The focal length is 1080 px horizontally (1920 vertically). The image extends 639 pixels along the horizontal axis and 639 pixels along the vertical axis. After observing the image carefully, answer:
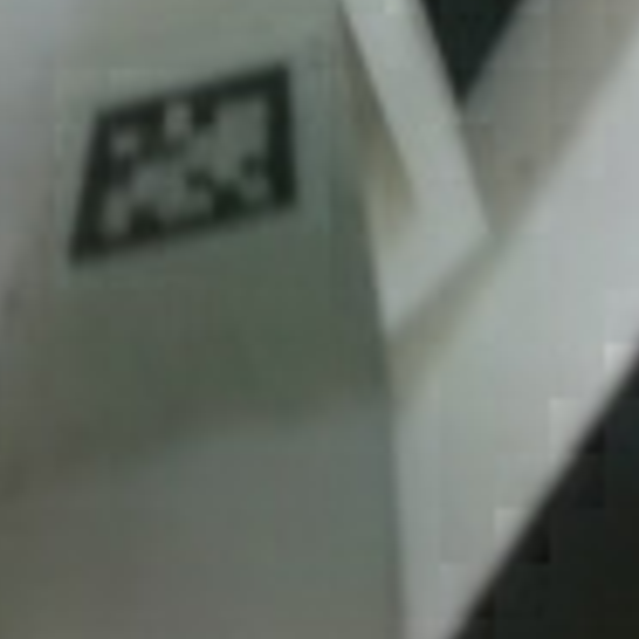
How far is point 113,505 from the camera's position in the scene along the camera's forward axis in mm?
79

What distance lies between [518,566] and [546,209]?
58 millimetres

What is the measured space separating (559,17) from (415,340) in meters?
0.034

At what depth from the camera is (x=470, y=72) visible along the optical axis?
16.5cm

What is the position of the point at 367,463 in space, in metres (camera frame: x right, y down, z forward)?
(0.004, 0.006, 0.080)

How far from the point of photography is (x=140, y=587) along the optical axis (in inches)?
3.22

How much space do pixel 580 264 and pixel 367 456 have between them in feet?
0.239

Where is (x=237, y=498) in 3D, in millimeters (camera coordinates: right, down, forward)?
(-6, 7, 80)

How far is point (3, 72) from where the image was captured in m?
0.159

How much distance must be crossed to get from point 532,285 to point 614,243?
0.036 feet

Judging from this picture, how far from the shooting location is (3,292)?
0.552ft

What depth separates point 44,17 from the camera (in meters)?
0.157

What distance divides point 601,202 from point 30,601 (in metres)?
0.087

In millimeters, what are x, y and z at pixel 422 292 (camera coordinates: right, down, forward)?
(14, -2, 146)

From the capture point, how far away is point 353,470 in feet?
0.262

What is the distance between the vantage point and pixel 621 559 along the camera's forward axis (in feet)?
0.630

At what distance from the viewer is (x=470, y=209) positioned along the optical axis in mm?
145
